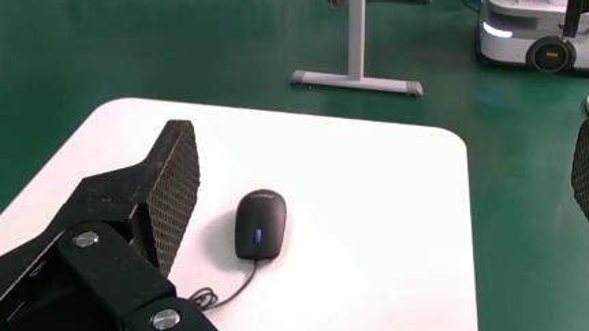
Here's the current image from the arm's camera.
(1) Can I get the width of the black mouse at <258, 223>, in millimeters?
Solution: 59 mm
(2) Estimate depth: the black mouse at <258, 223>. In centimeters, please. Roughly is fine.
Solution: 71 cm
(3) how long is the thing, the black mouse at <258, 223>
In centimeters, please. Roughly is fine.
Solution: 8 cm
